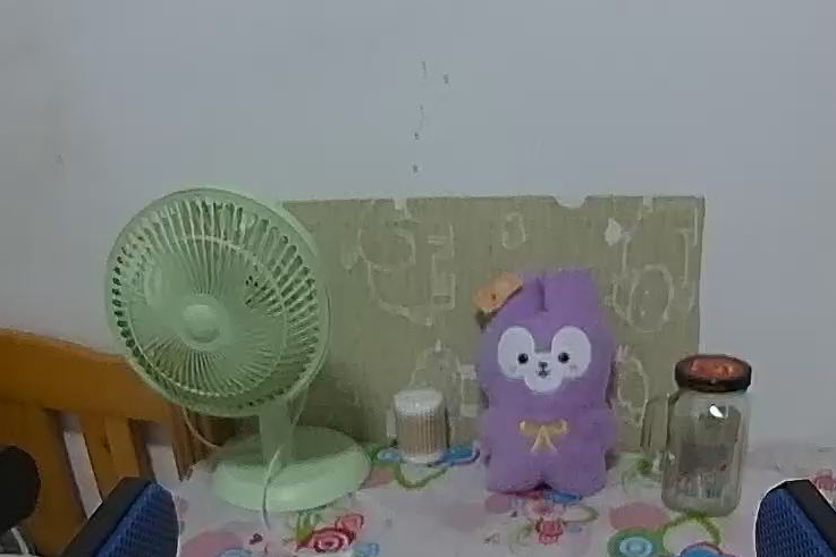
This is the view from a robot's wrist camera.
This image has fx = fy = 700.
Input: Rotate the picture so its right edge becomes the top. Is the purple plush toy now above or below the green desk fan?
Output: above
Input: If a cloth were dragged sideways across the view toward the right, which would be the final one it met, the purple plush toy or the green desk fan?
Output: the purple plush toy
